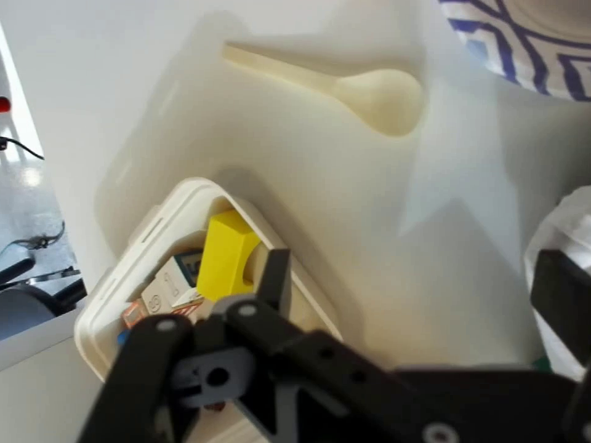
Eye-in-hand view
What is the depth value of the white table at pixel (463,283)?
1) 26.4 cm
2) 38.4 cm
1)
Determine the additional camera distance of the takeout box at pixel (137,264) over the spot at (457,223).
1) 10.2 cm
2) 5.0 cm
1)
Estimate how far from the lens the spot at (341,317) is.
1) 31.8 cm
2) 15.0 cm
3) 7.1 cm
1)
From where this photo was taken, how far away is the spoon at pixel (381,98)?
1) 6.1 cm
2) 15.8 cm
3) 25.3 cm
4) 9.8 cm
3)
